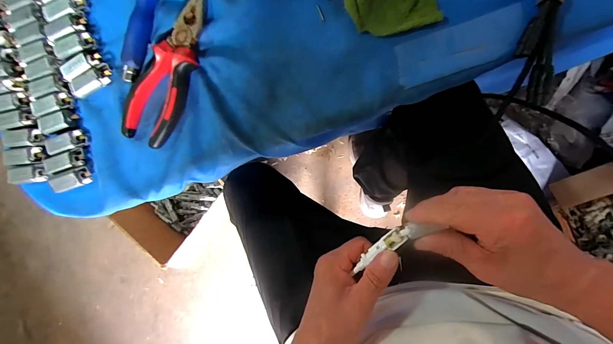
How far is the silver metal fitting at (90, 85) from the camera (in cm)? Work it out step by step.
Edge pixels: (71, 92), (109, 71)
True size ≈ 4.7 cm
Size in pixels = √((109 − 71)² + (92 − 71)²) = 43 px
Focal length ≈ 290 px
Distance from the camera = focal length × true size / size in pixels = 290 × 4.7 / 43 = 31.7 cm
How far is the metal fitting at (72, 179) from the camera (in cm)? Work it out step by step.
Edge pixels: (50, 185), (91, 173)
True size ≈ 4.7 cm
Size in pixels = √((91 − 50)² + (185 − 173)²) = 43 px
Distance from the camera = focal length × true size / size in pixels = 290 × 4.7 / 43 = 31.7 cm
